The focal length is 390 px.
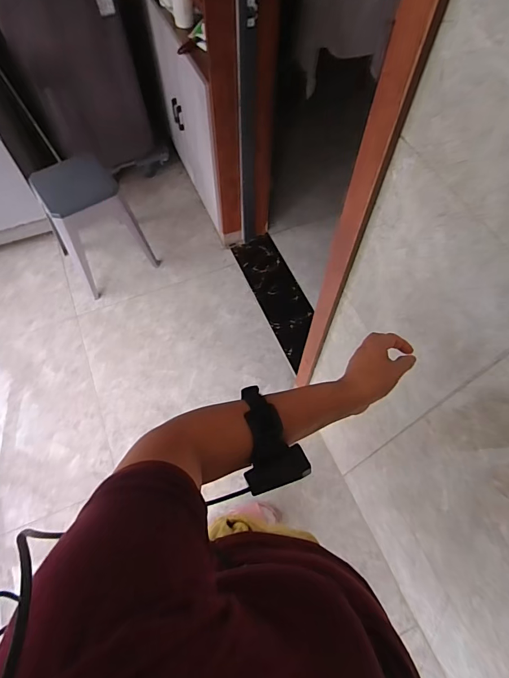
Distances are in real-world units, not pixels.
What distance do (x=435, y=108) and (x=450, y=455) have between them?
23.47 inches

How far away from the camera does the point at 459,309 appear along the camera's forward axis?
22.77 inches

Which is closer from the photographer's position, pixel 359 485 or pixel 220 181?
pixel 359 485

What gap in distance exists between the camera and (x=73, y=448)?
1.503 metres

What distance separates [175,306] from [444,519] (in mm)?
1356

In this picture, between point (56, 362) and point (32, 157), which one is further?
point (32, 157)

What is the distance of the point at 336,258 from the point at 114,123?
1817 millimetres

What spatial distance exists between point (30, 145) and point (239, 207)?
42.07 inches

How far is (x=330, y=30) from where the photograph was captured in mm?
2078

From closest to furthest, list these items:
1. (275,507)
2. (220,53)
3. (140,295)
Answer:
(220,53), (275,507), (140,295)

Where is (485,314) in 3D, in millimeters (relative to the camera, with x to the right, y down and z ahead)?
(320, -34, 536)

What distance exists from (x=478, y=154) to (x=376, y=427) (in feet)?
2.371

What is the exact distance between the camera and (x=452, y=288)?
576 millimetres

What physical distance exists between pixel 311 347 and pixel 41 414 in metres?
1.131

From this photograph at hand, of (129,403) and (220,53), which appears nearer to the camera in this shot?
(220,53)

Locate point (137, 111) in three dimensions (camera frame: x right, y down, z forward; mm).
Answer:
(-610, -1189, 2025)

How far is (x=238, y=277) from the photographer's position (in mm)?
1838

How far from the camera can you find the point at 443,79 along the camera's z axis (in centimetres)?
47.2

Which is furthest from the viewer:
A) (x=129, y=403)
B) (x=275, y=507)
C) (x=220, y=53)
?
(x=129, y=403)

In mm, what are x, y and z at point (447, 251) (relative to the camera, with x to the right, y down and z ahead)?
(280, -127, 560)

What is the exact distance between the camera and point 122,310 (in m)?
1.797

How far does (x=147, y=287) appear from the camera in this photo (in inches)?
72.58

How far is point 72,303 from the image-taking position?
180.5 centimetres
